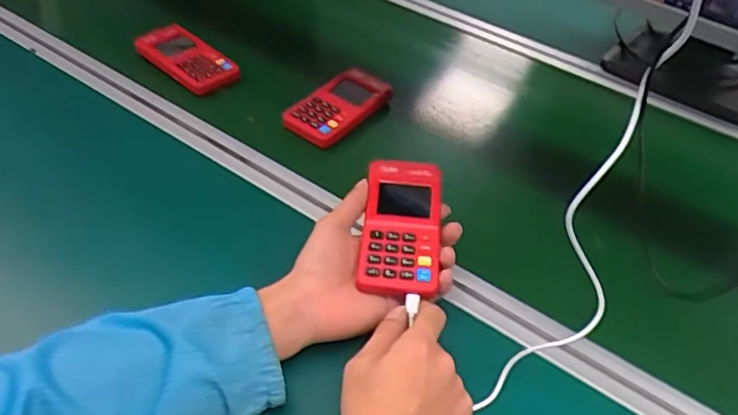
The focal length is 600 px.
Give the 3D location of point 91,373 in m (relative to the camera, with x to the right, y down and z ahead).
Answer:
(-0.191, 0.114, 0.415)

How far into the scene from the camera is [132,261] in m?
0.71

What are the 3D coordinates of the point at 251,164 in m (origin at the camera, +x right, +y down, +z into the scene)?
(-0.128, -0.046, 0.655)

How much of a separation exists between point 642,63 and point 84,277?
2.700 feet

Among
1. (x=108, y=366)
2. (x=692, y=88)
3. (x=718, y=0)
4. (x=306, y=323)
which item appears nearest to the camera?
(x=108, y=366)

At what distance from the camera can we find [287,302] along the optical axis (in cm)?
48.7

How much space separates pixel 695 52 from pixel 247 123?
59.9 centimetres

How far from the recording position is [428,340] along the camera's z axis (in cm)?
44.5

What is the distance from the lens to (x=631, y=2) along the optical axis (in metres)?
0.86

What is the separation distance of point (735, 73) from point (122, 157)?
79.9 cm

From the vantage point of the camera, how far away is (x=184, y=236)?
0.68 metres

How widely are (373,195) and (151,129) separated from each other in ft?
0.93

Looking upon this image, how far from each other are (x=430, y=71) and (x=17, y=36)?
22.17 inches

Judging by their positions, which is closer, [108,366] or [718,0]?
[108,366]

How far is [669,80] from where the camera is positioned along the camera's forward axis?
0.84 metres

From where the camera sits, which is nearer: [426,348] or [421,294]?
[426,348]

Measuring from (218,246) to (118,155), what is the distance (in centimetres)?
16.5

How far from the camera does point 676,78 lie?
0.84 metres

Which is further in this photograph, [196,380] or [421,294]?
[421,294]

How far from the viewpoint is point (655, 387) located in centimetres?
50.3

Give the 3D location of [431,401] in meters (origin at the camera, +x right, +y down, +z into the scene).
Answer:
(0.043, 0.135, 0.418)

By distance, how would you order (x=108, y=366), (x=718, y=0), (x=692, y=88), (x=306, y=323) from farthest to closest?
(x=692, y=88) → (x=718, y=0) → (x=306, y=323) → (x=108, y=366)

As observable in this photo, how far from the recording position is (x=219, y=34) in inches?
33.20
